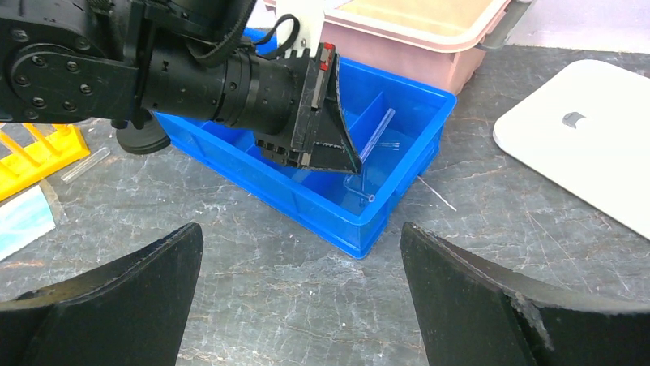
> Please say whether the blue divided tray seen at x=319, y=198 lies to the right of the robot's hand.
yes
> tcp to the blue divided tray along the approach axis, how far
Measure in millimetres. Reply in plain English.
About 121 mm, forward only.
